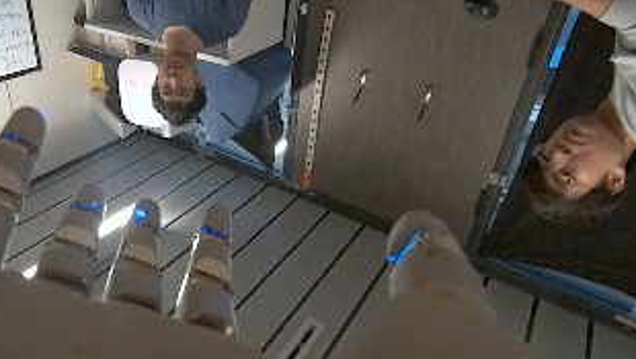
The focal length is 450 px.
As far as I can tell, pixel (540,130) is 1.74 m from the camera.
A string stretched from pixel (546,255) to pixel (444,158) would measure 0.49 m.
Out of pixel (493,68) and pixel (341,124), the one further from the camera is pixel (341,124).
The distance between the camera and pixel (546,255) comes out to 1.92 m.
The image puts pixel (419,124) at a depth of 1.96 m.
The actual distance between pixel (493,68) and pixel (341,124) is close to 0.63 m.
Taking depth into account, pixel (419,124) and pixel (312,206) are 0.67 m apart.
